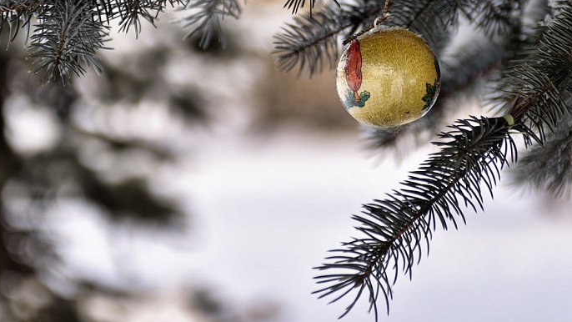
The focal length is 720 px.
Q: 3 cm wide hole, the gold christmas ornament at (388, 77) pass or not
A: Nope.
